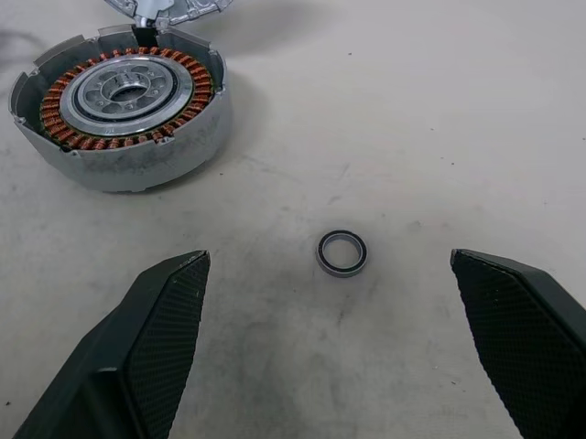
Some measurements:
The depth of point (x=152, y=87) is 17 centimetres.
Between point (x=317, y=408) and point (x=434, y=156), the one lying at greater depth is point (x=434, y=156).
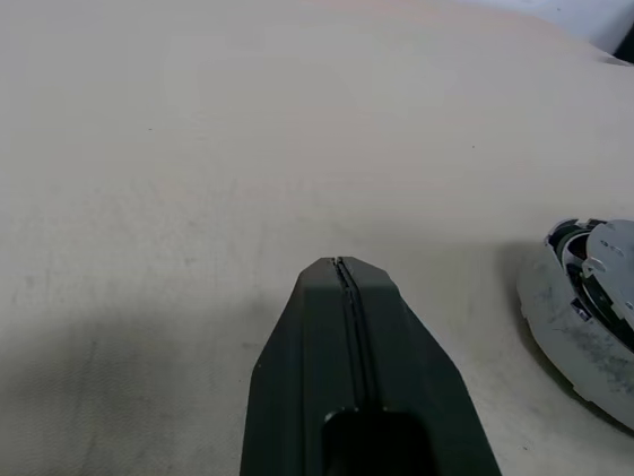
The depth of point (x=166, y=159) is 19 centimetres.
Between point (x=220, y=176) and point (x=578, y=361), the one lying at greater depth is point (x=220, y=176).
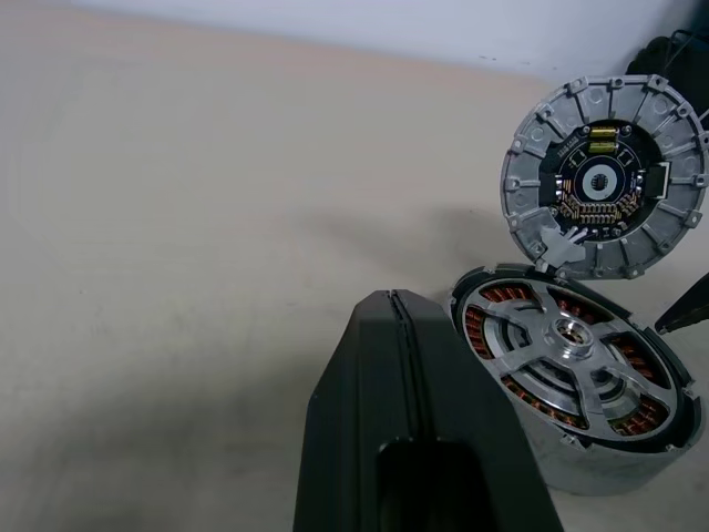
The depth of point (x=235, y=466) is 13 centimetres.
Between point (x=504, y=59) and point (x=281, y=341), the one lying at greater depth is point (x=504, y=59).
